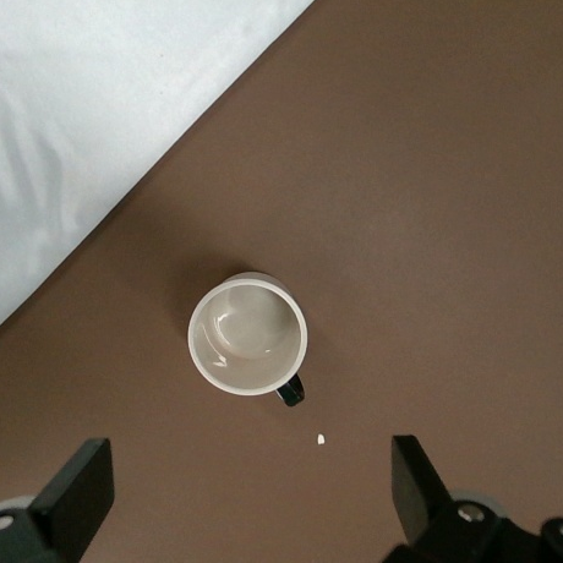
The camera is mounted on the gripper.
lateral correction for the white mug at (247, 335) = Left: 2.2 cm
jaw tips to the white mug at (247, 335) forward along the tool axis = 29.6 cm
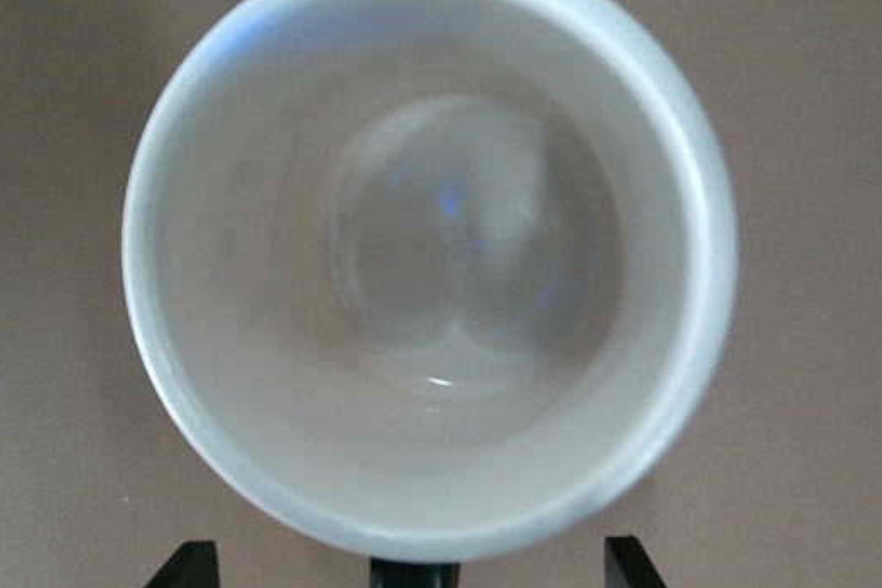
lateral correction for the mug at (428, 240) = Right: 0.3 cm
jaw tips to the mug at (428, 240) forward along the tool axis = 3.0 cm
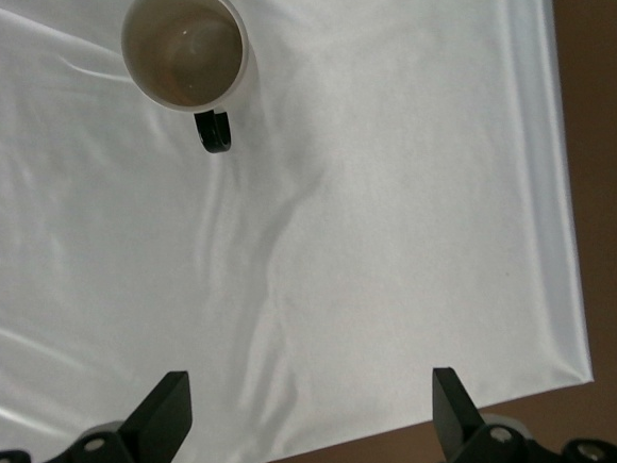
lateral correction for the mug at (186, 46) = Left: 12.7 cm
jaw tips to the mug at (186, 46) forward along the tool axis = 23.7 cm
